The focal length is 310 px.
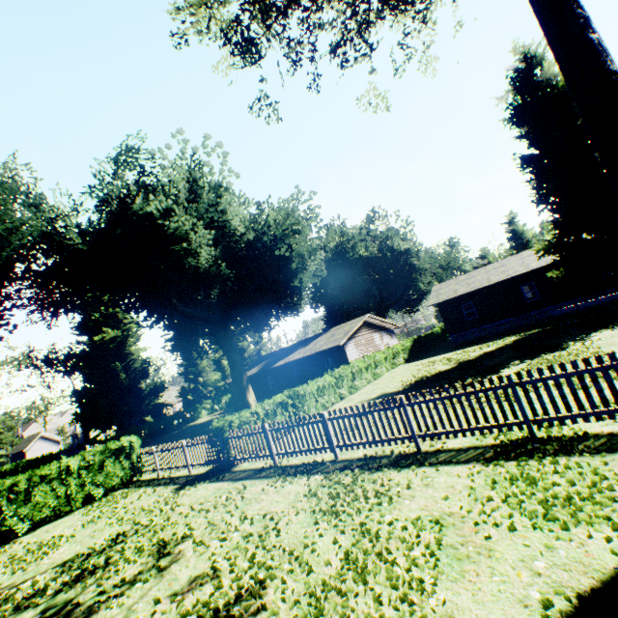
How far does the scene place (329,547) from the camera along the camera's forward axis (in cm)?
507

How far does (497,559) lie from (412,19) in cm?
1427

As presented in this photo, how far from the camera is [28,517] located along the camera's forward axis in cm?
1189

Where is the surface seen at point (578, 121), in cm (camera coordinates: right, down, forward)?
(1748, -1217, 2002)

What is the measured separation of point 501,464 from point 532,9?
7.94 meters

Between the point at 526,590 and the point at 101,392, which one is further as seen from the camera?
the point at 101,392

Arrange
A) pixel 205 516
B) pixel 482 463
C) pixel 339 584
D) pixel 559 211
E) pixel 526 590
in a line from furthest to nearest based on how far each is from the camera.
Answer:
pixel 559 211
pixel 205 516
pixel 482 463
pixel 339 584
pixel 526 590

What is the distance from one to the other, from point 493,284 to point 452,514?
2830 cm

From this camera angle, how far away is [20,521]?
38.2ft

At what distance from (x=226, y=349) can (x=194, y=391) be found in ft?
57.1

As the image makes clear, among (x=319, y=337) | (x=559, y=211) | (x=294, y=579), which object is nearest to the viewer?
(x=294, y=579)

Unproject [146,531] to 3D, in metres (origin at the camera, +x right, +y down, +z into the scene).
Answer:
(-4.34, 5.94, 8.24)

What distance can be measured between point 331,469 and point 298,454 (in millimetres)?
2715

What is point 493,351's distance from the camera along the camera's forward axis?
19078 millimetres

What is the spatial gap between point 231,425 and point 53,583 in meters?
6.14

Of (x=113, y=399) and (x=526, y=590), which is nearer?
(x=526, y=590)

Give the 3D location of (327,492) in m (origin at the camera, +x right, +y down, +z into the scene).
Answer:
(0.42, 4.11, 6.91)

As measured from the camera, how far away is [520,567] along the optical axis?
11.7 feet

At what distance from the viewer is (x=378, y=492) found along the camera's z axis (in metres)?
6.31

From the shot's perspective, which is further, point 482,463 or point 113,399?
point 113,399

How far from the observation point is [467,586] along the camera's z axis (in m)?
3.53

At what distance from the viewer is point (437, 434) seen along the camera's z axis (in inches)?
299

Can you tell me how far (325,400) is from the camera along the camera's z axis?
1897 cm
